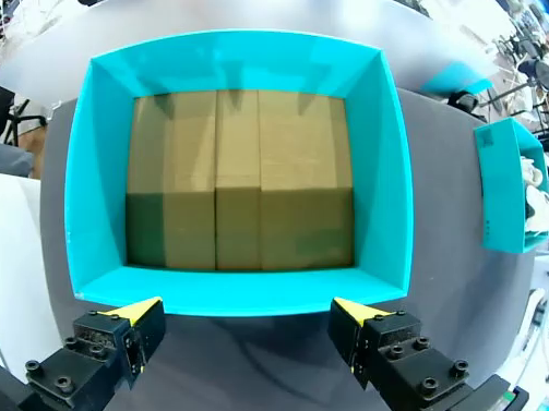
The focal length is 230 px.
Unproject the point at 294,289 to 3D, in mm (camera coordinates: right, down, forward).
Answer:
(24, 95, 250)

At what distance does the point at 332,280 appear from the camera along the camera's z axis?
0.276 meters

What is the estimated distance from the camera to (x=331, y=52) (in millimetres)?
239

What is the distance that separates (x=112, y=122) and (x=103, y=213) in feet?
0.431

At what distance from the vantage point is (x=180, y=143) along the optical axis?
319 mm

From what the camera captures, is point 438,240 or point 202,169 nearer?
point 202,169

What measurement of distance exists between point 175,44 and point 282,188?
245 millimetres

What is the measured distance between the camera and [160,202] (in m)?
0.313

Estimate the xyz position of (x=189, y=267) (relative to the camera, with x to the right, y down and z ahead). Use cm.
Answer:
(-12.4, 9.2, 31.5)

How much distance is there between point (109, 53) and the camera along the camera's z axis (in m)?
0.183

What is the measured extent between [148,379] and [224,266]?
0.295 m

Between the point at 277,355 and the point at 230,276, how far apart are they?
0.575ft

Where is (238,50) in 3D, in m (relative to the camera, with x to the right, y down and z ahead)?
(-0.039, -0.193, 0.238)

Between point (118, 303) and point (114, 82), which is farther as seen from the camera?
point (114, 82)

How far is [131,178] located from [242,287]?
238 mm

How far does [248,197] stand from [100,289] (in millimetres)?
231

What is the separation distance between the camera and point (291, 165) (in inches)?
13.34

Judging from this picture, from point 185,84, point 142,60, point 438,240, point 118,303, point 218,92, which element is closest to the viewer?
point 118,303

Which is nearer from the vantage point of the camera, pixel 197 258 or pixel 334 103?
pixel 197 258

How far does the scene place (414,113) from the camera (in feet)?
1.251

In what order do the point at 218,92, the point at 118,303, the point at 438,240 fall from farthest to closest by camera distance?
1. the point at 438,240
2. the point at 218,92
3. the point at 118,303

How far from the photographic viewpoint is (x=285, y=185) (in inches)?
13.25

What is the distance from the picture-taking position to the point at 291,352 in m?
0.335
